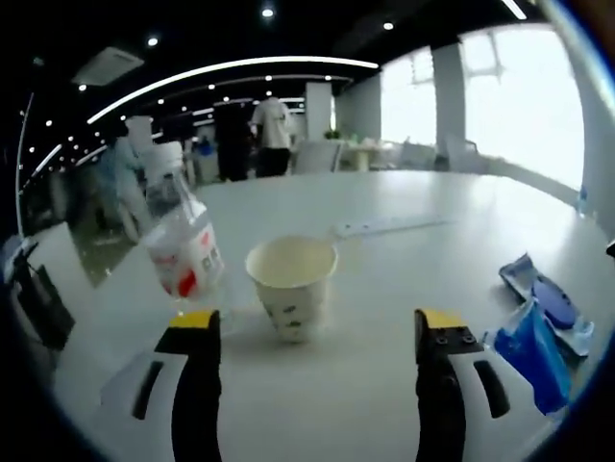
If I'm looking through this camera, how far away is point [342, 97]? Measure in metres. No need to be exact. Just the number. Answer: 5.4
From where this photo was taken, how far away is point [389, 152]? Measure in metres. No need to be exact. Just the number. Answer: 2.8
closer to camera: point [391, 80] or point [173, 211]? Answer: point [173, 211]
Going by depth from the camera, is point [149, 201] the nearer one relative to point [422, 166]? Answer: Yes.
